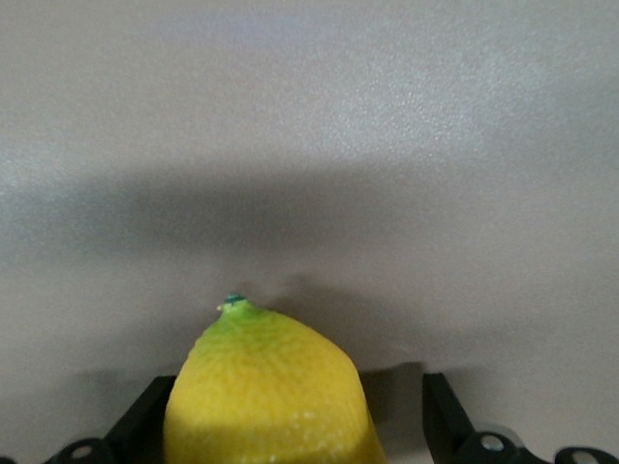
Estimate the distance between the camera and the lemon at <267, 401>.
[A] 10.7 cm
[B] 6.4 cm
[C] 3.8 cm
[A] 10.7 cm
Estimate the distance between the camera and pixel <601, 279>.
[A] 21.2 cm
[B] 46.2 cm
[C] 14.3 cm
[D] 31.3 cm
[C] 14.3 cm
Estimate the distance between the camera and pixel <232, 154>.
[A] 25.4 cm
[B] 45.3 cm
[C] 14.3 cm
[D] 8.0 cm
[C] 14.3 cm
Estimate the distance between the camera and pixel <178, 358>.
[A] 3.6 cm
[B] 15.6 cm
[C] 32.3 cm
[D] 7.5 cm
[B] 15.6 cm
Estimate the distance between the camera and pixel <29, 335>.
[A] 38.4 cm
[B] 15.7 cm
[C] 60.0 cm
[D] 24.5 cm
[B] 15.7 cm
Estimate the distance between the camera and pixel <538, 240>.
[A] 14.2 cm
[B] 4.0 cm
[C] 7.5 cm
[A] 14.2 cm
